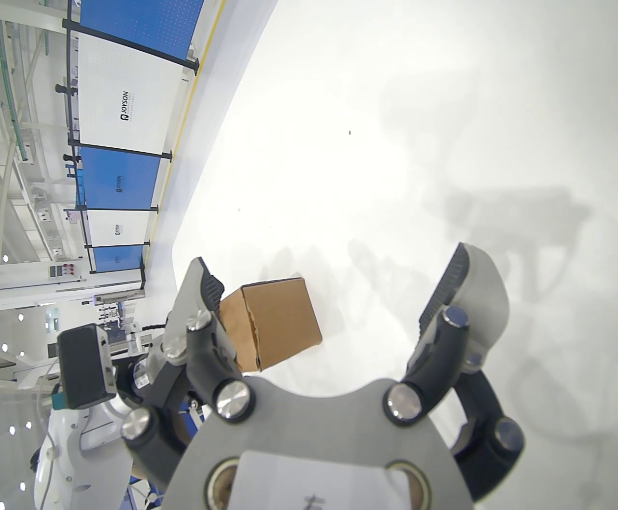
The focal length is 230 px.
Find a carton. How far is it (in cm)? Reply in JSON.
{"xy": [272, 323], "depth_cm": 23.8}
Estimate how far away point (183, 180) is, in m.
3.152
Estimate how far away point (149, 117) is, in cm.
289.4
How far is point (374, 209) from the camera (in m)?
0.214
